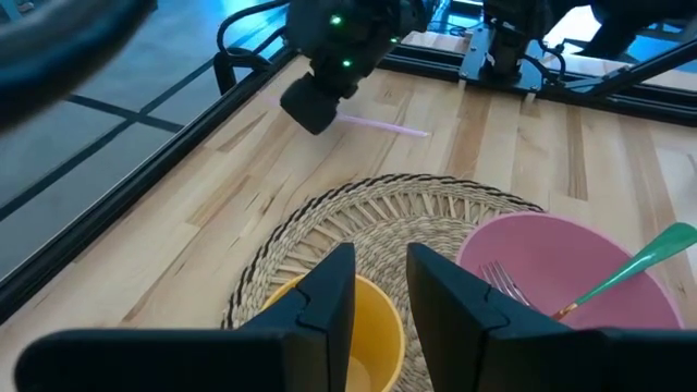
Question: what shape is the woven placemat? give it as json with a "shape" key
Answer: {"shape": "round"}

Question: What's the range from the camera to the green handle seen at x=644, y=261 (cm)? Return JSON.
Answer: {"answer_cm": 25.8}

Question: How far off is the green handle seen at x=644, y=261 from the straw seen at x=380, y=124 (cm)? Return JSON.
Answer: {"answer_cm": 35.1}

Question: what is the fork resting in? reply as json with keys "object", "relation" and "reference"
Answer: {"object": "fork", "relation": "in", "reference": "pink bowl"}

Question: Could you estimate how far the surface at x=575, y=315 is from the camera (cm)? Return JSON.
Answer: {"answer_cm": 28.0}

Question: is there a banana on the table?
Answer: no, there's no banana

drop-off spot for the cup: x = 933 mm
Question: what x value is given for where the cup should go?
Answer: the cup should go at x = 933 mm.

